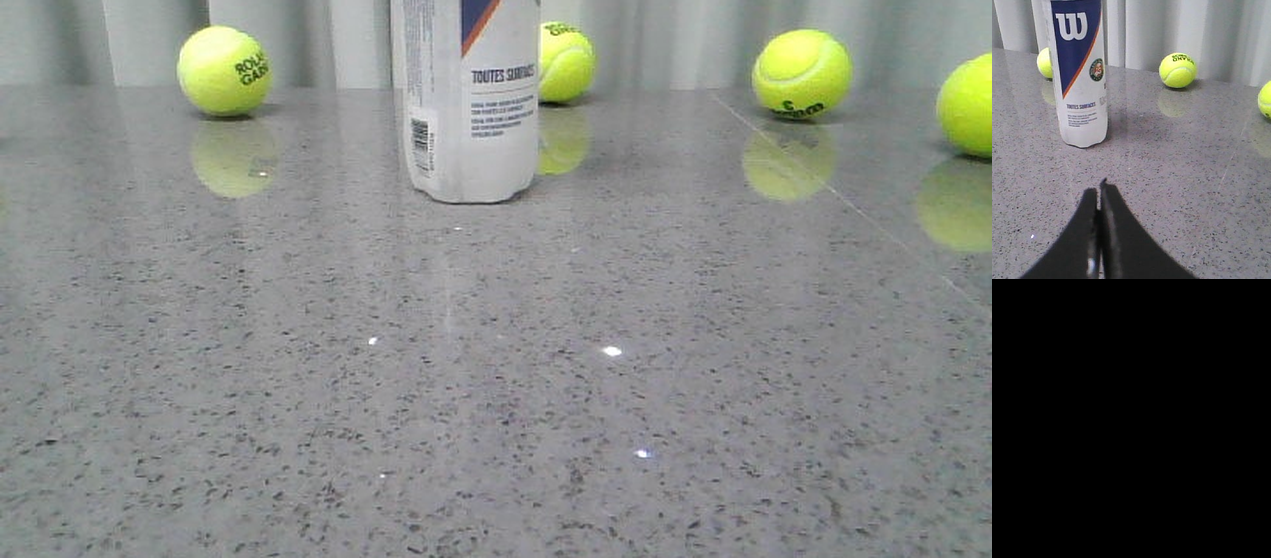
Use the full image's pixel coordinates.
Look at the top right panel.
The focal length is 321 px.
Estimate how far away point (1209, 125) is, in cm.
50.4
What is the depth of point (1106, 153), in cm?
45.2
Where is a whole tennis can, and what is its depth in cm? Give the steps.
Location: (1076, 65)
Endpoints: (1052, 68), (1104, 65)
Size in pixels = √((1104 - 1052)² + (68 - 65)²) = 52 px
True size ≈ 6.8 cm
Depth = focal length × true size / size in pixels = 321 × 6.8 / 52 = 42.0 cm
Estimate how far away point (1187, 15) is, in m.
0.643
